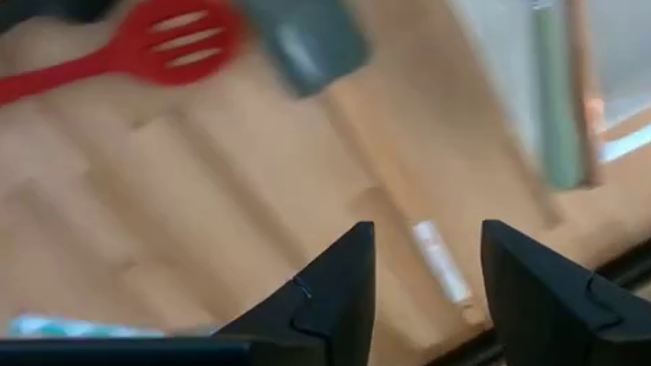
Which half, bottom or top, does the red spatula near (169, 50) occupy after the frame is given a three-quarter turn clockwise?
1: top
2: bottom
Answer: 2: bottom
If a crop mistakenly cut the red spatula near (169, 50) out of the photo, which half was removed, right or left?
1: right
2: left
Answer: 2: left
